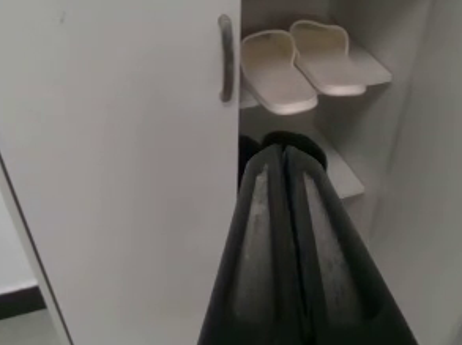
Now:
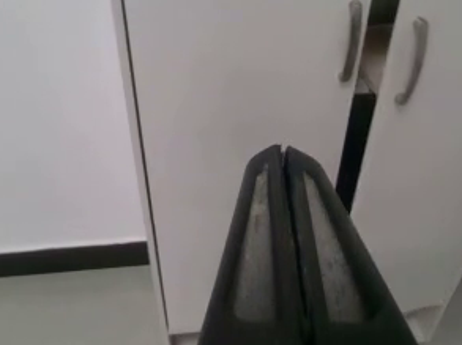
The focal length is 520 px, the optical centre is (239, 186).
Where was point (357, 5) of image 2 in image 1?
[226, 20]
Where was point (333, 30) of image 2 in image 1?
[205, 49]
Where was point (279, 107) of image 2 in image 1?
[162, 135]
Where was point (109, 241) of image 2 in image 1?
[13, 287]
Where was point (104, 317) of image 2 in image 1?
out of view
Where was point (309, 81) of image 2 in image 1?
[189, 104]
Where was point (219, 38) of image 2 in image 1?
[79, 70]
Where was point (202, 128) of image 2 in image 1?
[79, 167]
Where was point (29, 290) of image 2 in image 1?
out of view
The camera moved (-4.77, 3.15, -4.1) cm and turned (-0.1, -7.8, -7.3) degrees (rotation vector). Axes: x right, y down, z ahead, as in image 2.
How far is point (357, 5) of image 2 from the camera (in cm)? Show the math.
In image 1: (226, 20)
Lens distortion: small
With the camera's turn undone = (226, 20) rotated by (0.1, 7.8, 7.3) degrees = (318, 22)
Parallax in x = 318 - 357 = -39 px
Pixels from centre = 318 - 239 = 79 px
Depth = (focal length * move right - pixels from centre * move ahead) / parallax = (520 * (-4.77) - 79 * (-4.1)) / (-39) = (-2480.4 - (-323.9)) / (-39) = -2156.5 / (-39) = 55.3 cm
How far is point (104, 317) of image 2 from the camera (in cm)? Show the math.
In image 1: out of view, so can't triangulate
Depth by eye: about 111.1 cm
